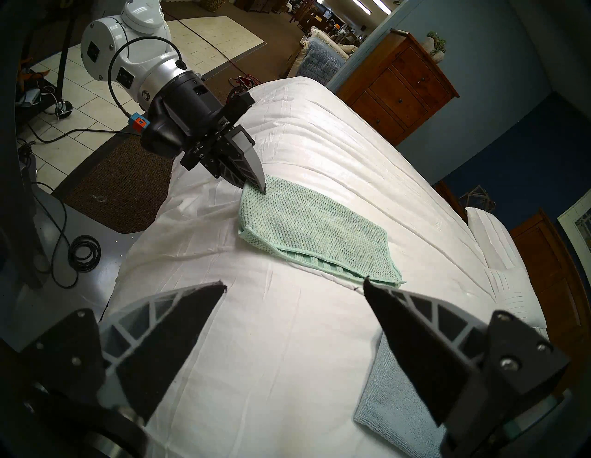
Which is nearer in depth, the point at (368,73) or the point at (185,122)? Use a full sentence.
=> In this photo, of the point at (368,73) and the point at (185,122), the one closer to the camera is the point at (185,122).
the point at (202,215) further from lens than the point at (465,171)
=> No
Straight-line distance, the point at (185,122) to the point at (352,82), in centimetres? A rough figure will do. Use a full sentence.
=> Measured in 3D, the distance from the point at (185,122) to the point at (352,82) is 194 centimetres.
